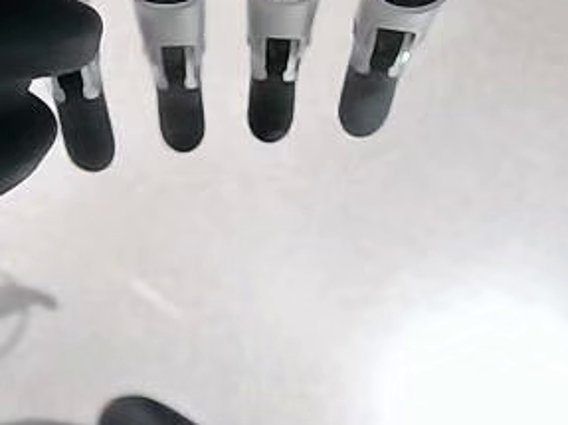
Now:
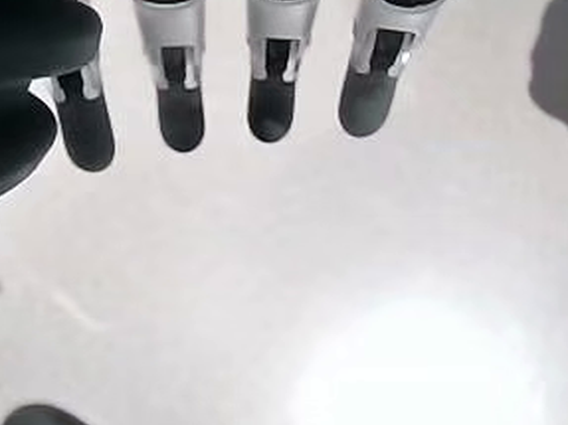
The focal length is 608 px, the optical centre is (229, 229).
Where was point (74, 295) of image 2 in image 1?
[156, 286]
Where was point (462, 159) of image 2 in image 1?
[545, 120]
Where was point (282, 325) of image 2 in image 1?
[367, 304]
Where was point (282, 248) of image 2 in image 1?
[361, 225]
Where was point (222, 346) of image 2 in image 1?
[308, 329]
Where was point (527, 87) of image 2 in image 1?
out of view
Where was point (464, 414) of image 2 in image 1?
out of view
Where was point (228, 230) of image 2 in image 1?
[305, 211]
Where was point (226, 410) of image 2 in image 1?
[317, 393]
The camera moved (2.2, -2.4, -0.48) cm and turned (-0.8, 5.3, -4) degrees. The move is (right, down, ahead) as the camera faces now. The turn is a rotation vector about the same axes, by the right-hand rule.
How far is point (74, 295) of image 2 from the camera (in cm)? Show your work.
In image 1: (156, 286)
Lens distortion: small
Without the rotation = (156, 286) rotated by (0.8, -5.3, 4) degrees = (95, 271)
Parallax in y = 271 − 295 = -24 px
Pixels from centre = 271 − 229 = 42 px
Depth = (focal length × move down − pixels from centre × move ahead) ÷ parallax = (608 × (-2.4) − 42 × (-0.48)) ÷ (-24) = (-1459.2 − (-20.16)) ÷ (-24) = -1439.04 ÷ (-24) = 60.0 cm
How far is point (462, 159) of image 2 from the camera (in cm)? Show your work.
In image 1: (545, 120)
Lens distortion: small
Without the rotation = (545, 120) rotated by (0.8, -5.3, 4) degrees = (484, 136)
Parallax in y = 136 − 159 = -23 px
Pixels from centre = 136 − 229 = -93 px
Depth = (focal length × move down − pixels from centre × move ahead) ÷ parallax = (608 × (-2.4) − (-93) × (-0.48)) ÷ (-23) = (-1459.2 − 44.64) ÷ (-23) = -1503.84 ÷ (-23) = 65.4 cm
